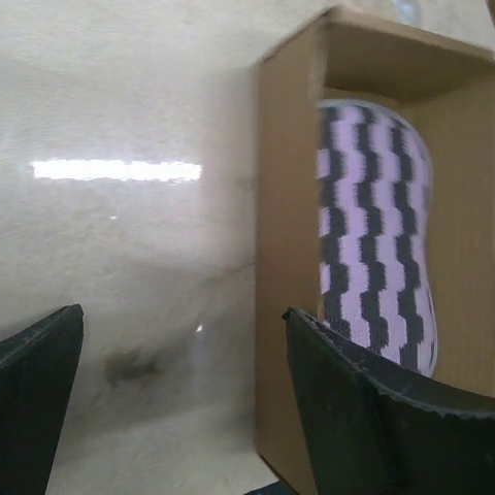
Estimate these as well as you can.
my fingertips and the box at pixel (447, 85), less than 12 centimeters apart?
Nope.

